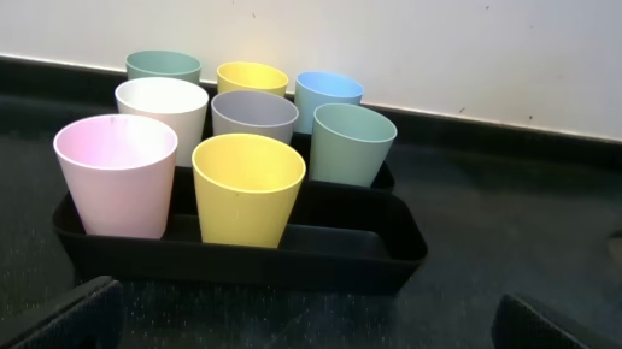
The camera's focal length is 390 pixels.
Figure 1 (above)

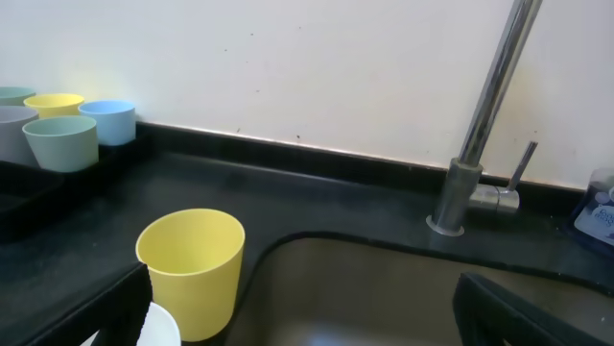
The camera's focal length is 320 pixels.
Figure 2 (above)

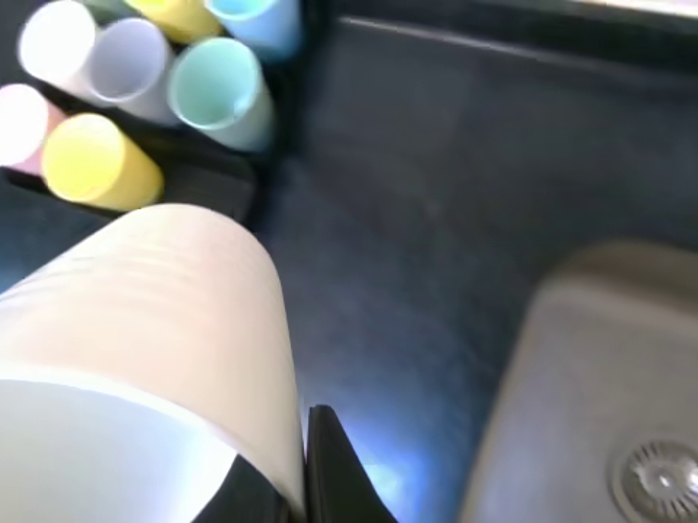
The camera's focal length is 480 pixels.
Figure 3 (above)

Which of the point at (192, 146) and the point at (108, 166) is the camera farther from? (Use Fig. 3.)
The point at (192, 146).

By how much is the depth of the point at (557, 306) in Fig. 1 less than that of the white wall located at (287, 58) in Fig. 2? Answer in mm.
126 mm.

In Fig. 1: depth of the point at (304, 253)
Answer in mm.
271 mm.

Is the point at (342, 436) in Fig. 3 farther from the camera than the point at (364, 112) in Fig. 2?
No.

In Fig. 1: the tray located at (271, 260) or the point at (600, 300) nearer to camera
The tray located at (271, 260).

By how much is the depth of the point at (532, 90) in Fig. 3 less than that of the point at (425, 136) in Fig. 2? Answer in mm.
72 mm.

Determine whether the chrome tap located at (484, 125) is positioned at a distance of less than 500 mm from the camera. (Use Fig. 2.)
Yes.

